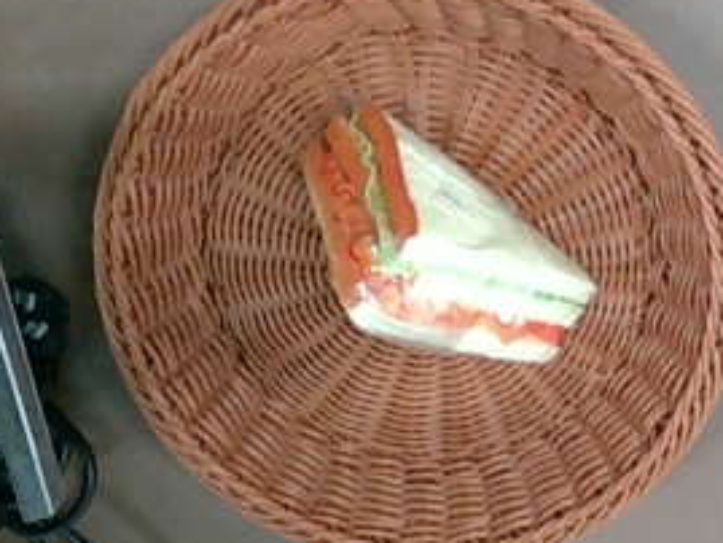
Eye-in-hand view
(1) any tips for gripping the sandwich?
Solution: Close gently across its narrower width and use low force, since it may be soft and squash.
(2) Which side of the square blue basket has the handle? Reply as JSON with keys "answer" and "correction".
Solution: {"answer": null, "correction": "The basket is round and reddish-brown, not square and blue, and no handle is visible."}
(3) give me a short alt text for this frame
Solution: Sandwich wedge in a round wicker basket
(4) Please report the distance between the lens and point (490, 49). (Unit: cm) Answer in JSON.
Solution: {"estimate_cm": 47.9}
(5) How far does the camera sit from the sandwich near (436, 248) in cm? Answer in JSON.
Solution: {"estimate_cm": 39.3}
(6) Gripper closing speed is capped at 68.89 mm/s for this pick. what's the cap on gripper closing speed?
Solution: 68.89 mm/s
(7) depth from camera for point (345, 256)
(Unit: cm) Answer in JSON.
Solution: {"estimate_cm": 41.8}
